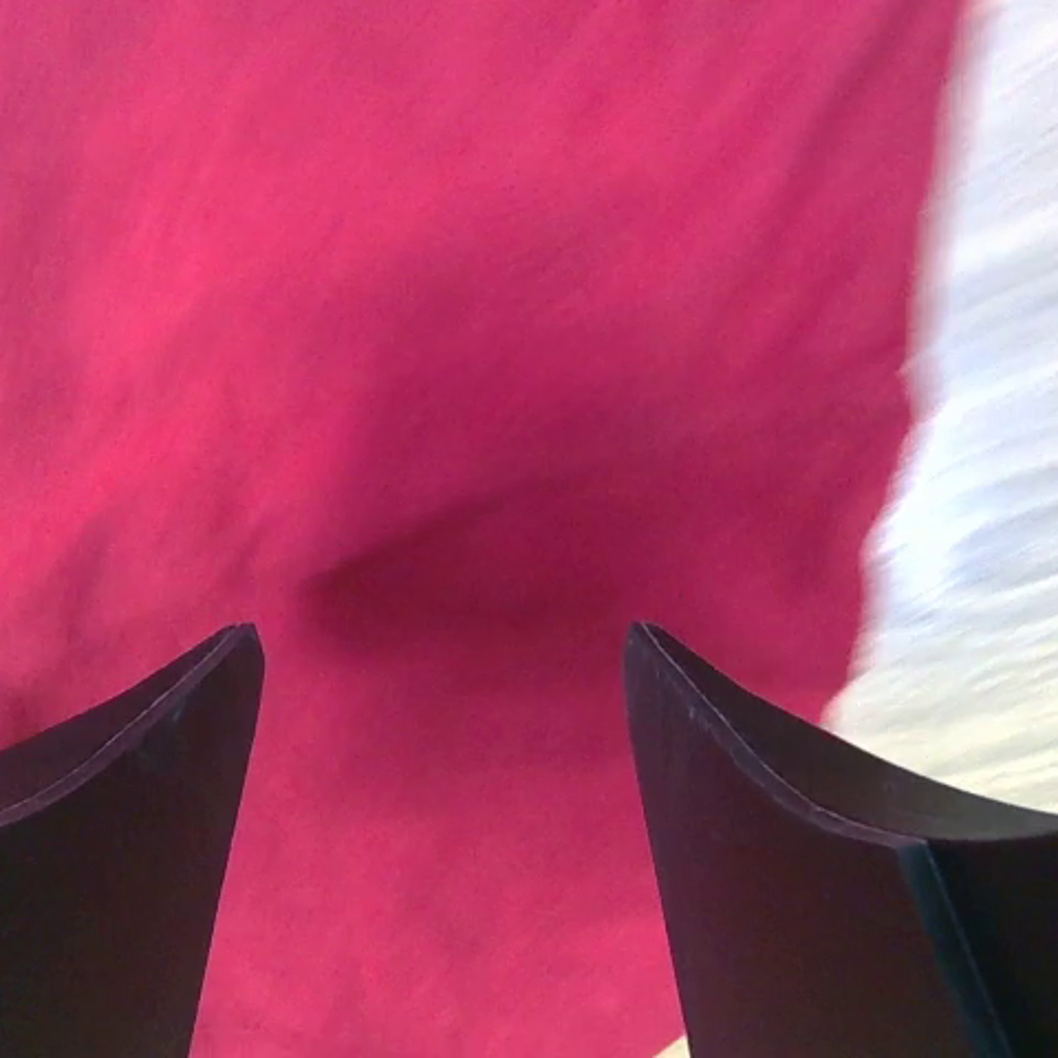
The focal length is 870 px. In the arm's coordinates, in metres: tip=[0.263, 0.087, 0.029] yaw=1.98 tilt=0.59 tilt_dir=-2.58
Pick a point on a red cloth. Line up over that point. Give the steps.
Red cloth: pixel (424, 329)
Where the gripper would land: (451, 610)
Error right in the image ≈ -0.003 m
Error up in the image ≈ 0.053 m
Image right, in the arm's axes = (cos(yaw), sin(yaw)) = (cos(1.98), sin(1.98)) = (-0.398, 0.917)
Image up, in the arm's axes = (-sin(yaw), cos(yaw)) = (-0.917, -0.398)
Move = error right × image right + error up × image up = -0.003 × (-0.398, 0.917) + 0.053 × (-0.917, -0.398) = (-0.047, -0.024) m
New position = tip + move = (0.263, 0.087) + (-0.047, -0.024) = (0.216, 0.063) m
Distance to move = √((-0.047)² + (-0.024)²) = 0.053 m
Lined up before the move (within 0.02 m)? 0.053 ≥ 0.02, so no
